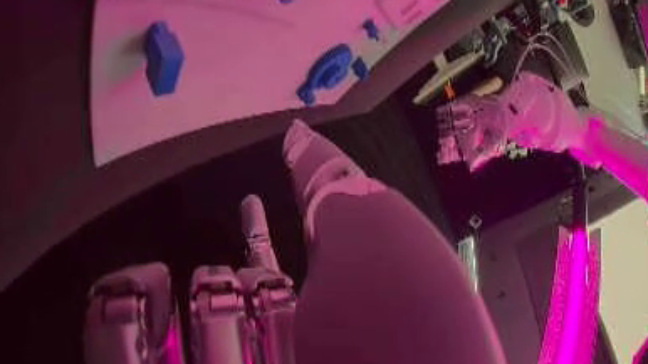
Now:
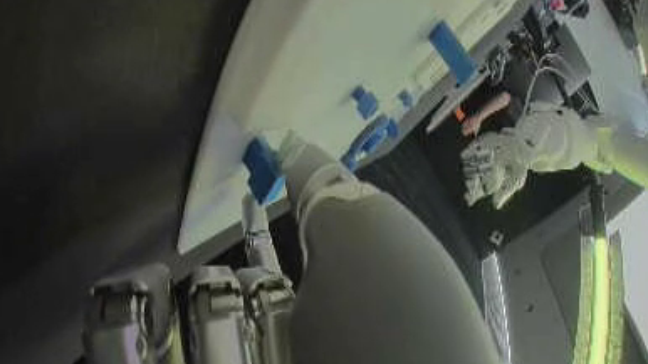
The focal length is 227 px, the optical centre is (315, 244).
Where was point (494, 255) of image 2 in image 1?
[471, 239]
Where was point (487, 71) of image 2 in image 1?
[482, 51]
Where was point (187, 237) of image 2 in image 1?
[99, 146]
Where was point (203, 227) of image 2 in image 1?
[118, 136]
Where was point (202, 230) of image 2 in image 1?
[117, 141]
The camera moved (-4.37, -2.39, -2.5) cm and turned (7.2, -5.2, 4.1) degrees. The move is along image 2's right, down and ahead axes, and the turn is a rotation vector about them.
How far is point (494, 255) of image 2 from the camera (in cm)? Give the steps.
Same point in image 1: (471, 239)
Lens distortion: too large to triangulate
Depth by eye ≈ 223.2 cm
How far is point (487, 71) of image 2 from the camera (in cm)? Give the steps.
Same point in image 1: (482, 51)
Lens distortion: too large to triangulate
Depth by eye ≈ 105.0 cm
